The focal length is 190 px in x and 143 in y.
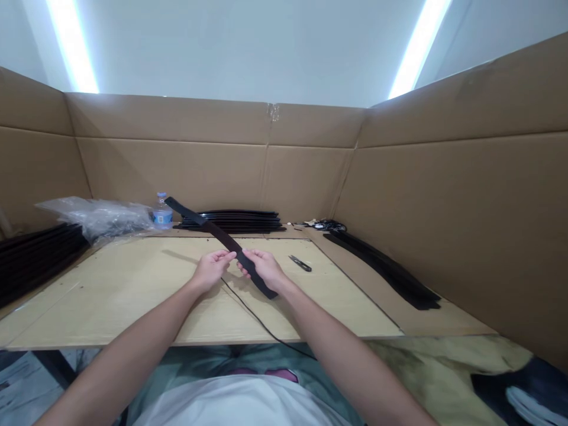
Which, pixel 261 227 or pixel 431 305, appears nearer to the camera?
pixel 431 305

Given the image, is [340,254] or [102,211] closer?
[102,211]

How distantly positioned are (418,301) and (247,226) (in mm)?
543

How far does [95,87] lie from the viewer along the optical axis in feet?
2.029

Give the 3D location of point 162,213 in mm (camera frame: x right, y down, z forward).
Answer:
(-481, 3, 658)

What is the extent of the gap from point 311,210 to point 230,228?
40.2 centimetres

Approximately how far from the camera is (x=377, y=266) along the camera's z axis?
0.626m

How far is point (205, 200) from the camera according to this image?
0.768 metres

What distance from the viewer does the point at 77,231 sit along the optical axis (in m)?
0.441

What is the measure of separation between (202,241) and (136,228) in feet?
0.840

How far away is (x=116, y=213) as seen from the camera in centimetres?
47.8

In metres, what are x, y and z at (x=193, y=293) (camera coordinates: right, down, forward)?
(-0.169, 0.204, 0.323)

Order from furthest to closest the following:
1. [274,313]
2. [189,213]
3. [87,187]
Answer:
[87,187]
[189,213]
[274,313]

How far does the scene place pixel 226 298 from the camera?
38.6cm

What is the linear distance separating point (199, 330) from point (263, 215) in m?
0.577

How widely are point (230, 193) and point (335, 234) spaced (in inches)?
19.27

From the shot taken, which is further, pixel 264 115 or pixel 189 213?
pixel 264 115

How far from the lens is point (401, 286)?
0.541 m

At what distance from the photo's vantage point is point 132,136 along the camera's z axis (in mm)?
578

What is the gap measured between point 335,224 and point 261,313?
0.652 meters

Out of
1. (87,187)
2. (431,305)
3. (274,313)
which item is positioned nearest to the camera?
(274,313)

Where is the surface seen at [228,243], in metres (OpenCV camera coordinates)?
(-0.127, 0.095, 0.415)

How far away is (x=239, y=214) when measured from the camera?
0.780 meters
